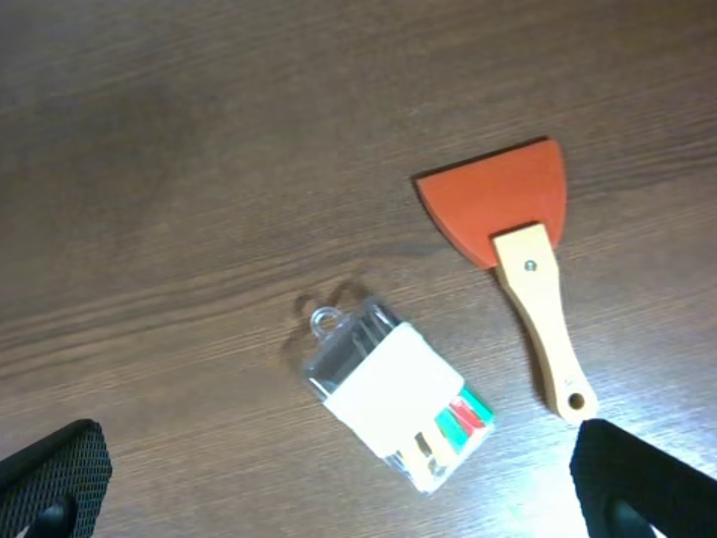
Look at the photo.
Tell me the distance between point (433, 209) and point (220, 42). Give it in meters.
0.192 m
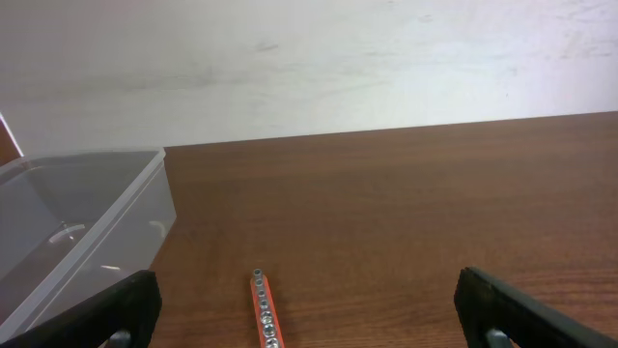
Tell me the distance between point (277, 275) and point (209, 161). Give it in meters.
0.306 m
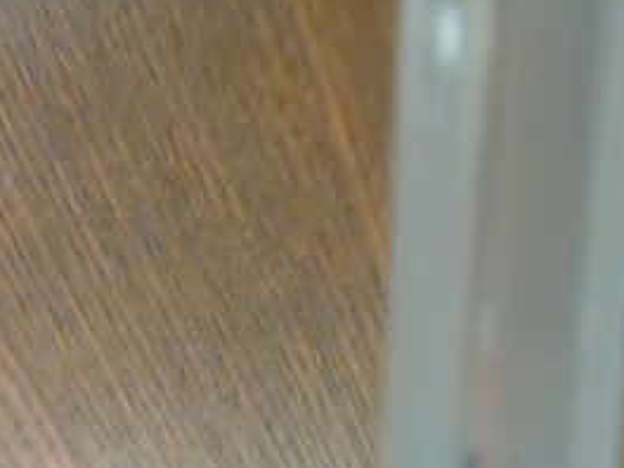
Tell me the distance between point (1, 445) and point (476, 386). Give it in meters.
0.094 m
